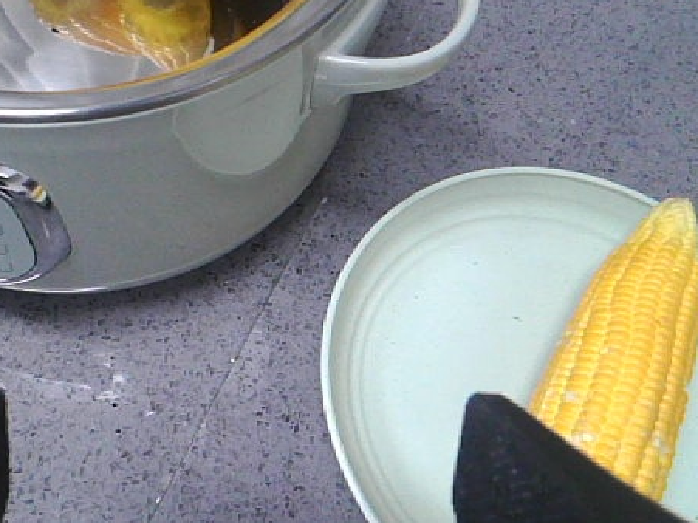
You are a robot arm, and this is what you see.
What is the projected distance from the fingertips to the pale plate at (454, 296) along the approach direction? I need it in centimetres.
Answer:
Close to 20.4 centimetres.
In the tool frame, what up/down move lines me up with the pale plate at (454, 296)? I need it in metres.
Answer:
Shift 0.066 metres down.
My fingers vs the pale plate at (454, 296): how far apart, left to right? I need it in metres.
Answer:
My estimate is 0.095 metres right.
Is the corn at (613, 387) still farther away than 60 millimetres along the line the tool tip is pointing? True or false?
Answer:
True
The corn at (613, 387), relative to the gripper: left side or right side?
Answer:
Looks like right.
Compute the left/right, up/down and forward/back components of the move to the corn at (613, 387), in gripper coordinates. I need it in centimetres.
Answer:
You'd move 13.5 centimetres right, 7.2 centimetres down and 13.9 centimetres forward.
